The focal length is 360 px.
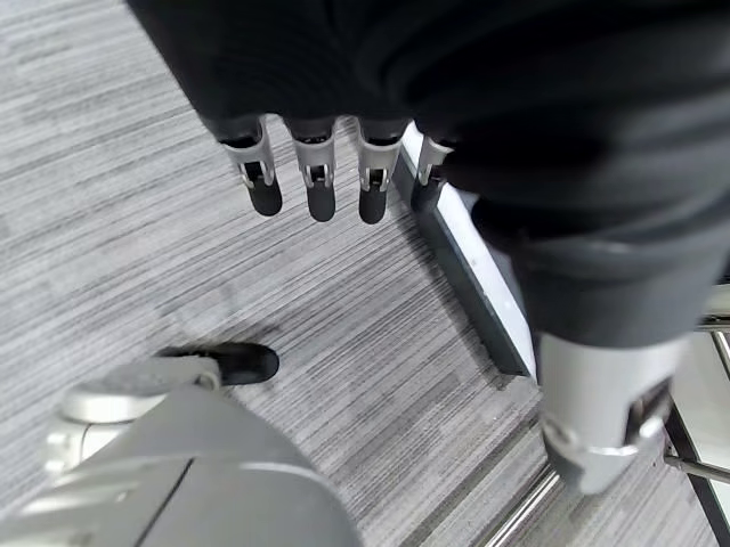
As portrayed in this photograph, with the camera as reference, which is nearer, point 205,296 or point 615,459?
point 615,459

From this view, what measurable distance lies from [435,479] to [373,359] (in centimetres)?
26.4

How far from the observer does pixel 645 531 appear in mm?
881

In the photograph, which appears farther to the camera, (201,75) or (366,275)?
(366,275)

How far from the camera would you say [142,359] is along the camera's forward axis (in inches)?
20.99

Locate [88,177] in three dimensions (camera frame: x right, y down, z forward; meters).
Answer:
(-0.425, -0.174, 0.530)

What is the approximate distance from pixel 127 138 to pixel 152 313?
276 millimetres

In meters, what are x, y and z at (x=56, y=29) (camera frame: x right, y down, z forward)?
(-0.482, -0.403, 0.529)

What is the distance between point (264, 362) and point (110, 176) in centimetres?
36.8

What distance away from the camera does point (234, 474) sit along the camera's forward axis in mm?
140

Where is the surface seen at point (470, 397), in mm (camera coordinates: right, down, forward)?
(201, 214, 734)

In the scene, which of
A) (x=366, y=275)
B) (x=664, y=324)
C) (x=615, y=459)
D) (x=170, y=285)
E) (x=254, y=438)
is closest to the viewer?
(x=664, y=324)

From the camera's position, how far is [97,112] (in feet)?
1.773

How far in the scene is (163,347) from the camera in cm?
54.6

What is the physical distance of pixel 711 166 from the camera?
4.3 cm

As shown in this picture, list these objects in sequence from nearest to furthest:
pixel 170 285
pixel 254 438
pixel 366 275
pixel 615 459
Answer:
pixel 615 459, pixel 254 438, pixel 170 285, pixel 366 275

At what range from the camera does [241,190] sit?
0.606 meters

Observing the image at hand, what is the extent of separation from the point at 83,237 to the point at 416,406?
24.19 inches

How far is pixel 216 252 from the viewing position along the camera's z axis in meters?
0.584

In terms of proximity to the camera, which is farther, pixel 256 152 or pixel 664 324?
pixel 256 152

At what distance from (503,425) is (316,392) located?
0.415 m

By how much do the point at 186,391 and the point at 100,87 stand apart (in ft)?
1.894

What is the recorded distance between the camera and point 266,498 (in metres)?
0.132
